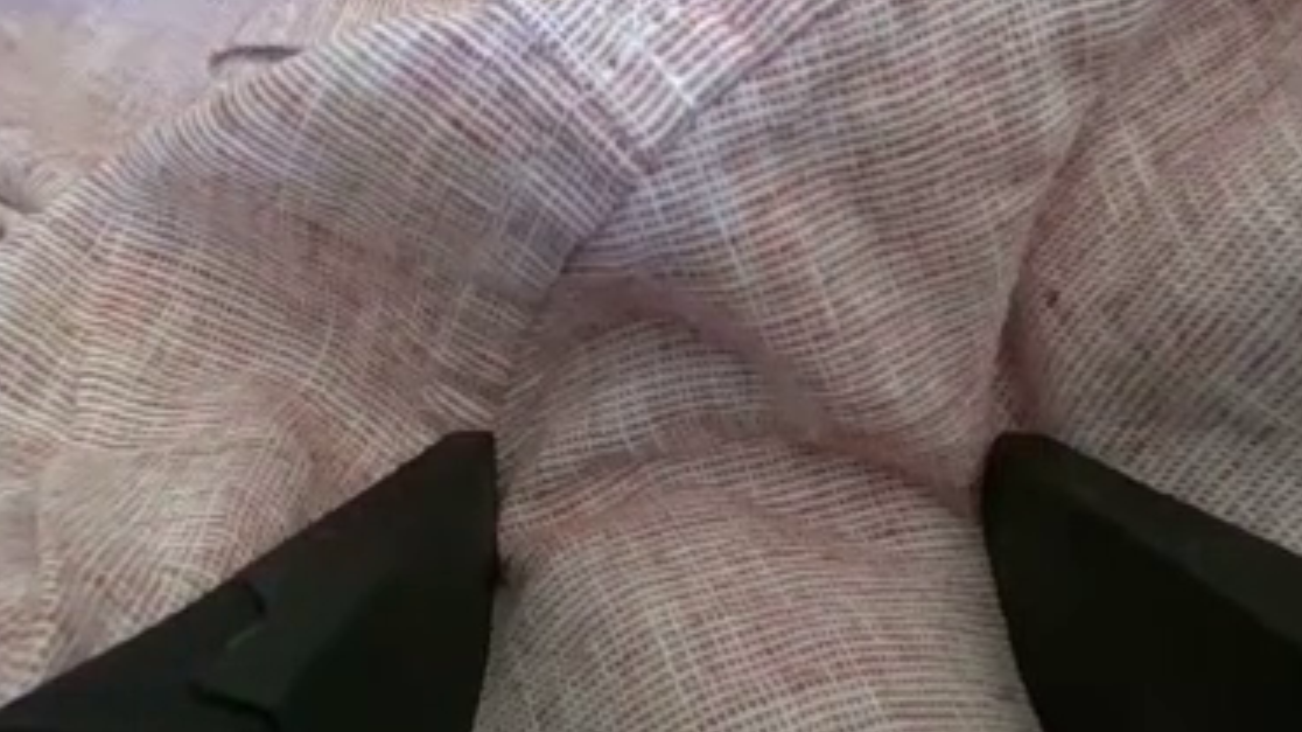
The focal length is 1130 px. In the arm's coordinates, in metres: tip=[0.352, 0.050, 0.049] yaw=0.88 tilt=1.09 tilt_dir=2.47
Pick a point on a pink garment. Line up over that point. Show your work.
Pink garment: pixel (1118, 89)
Where the gripper would land: (758, 498)
Error right in the picture ~ 0.033 m
Error up in the picture ~ 0.025 m
Picture right, in the arm's axes = (cos(yaw), sin(yaw)) = (cos(0.88), sin(0.88)) = (0.637, 0.771)
Picture up, in the arm's axes = (-sin(yaw), cos(yaw)) = (-0.771, 0.637)
Move = error right * picture right + error up * picture up = 0.033 * (0.637, 0.771) + 0.025 * (-0.771, 0.637) = (0.002, 0.041) m
Target = tip + move = (0.352, 0.050) + (0.002, 0.041) = (0.354, 0.091) m
Distance to move = sqrt(0.002**2 + 0.041**2) = 0.041 m
Already lined up (within 0.02 m)? 0.041 >= 0.02, so no
